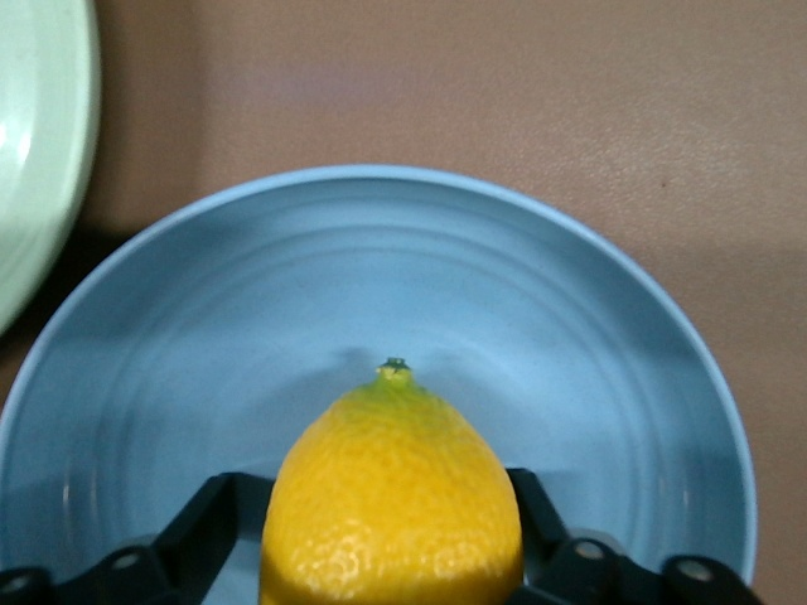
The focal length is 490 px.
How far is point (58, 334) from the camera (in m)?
0.115
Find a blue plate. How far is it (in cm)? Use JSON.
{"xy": [185, 364], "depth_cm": 13.2}
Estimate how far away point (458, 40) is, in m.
0.129
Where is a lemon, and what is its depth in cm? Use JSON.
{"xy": [394, 509], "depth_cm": 9.0}
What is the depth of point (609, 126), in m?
0.132
